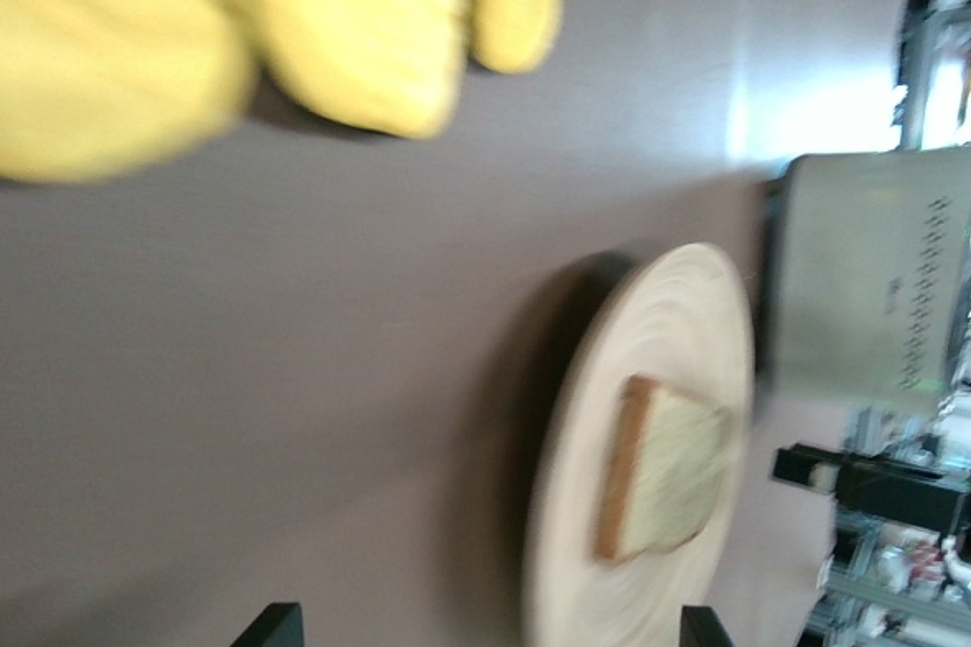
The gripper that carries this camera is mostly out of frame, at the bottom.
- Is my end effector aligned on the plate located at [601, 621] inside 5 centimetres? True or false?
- False
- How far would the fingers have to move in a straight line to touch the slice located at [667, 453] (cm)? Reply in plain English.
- Straight-line range from the fingertips to the slice located at [667, 453]: 28.0 centimetres.
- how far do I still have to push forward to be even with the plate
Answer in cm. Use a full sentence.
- For the fingertips to be even with the plate, the arm must advance 23.8 centimetres.
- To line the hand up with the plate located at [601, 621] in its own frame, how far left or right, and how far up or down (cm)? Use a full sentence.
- The in-plane displacement from the gripper axis to the plate located at [601, 621] amounts to 5.5 centimetres right and 10.0 centimetres down.
